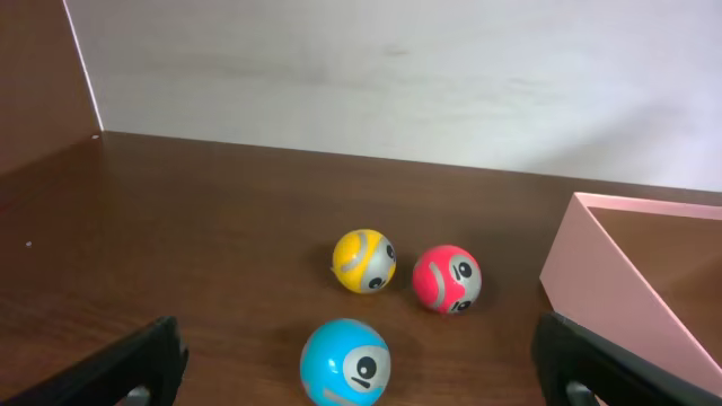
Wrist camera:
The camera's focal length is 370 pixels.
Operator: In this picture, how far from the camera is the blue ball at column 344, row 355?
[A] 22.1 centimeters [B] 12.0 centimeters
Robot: [A]
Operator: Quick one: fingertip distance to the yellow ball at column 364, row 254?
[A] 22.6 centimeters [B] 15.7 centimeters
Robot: [A]
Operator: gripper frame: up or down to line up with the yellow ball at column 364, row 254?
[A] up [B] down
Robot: [B]
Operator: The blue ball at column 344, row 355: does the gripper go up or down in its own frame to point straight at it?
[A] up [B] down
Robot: [B]
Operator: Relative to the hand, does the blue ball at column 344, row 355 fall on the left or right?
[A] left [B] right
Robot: [A]
